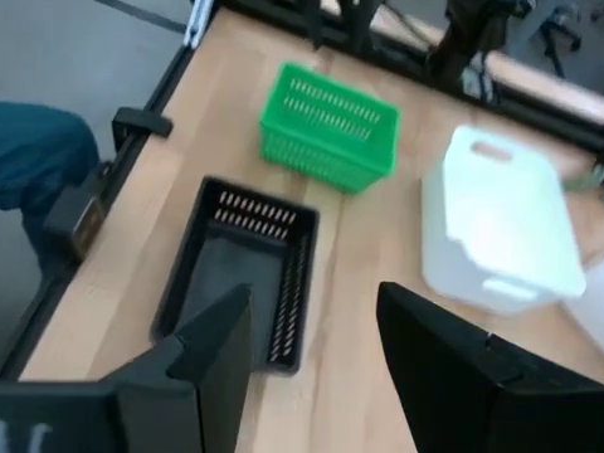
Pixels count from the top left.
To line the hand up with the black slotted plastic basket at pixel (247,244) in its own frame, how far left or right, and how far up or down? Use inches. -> left 1.6 inches, then down 4.0 inches
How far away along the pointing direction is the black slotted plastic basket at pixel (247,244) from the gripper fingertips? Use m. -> about 0.275 metres
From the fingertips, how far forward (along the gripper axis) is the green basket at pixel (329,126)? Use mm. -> about 431 millimetres
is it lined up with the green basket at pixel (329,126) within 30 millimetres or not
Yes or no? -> no
